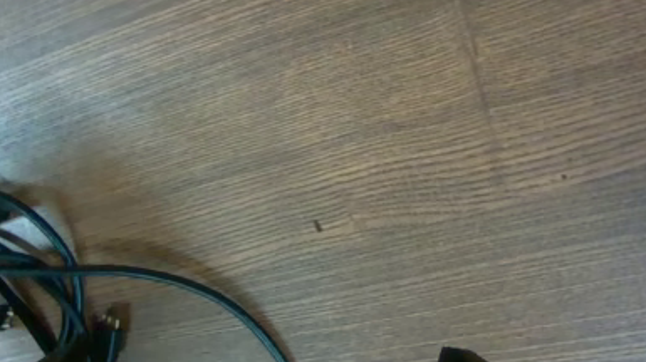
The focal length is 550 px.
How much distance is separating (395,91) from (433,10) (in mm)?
44

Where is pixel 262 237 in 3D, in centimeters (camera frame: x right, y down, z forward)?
(-3.3, 3.0, 28.9)

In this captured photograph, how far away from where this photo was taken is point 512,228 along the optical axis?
0.889ft

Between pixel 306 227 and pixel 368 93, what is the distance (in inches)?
2.99

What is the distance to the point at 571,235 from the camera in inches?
10.52

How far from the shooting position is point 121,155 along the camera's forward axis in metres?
0.301

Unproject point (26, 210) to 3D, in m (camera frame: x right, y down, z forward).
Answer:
(-0.174, 0.017, 0.303)

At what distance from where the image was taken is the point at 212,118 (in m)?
0.292

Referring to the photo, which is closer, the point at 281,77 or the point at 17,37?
the point at 281,77

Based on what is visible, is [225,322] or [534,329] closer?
[534,329]

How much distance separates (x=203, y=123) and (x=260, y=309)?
10.5 cm

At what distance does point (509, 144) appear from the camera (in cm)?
27.1

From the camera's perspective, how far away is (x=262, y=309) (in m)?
0.290

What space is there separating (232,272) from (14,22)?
201 mm

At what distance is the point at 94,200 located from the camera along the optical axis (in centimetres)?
30.4

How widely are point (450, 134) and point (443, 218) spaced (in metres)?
0.041

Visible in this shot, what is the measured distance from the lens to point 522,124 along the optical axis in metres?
0.270

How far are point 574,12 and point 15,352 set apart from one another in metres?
0.358

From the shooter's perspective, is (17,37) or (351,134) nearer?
(351,134)

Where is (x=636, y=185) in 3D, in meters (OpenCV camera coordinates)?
(0.143, 0.002, 0.263)

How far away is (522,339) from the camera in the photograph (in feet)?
0.890
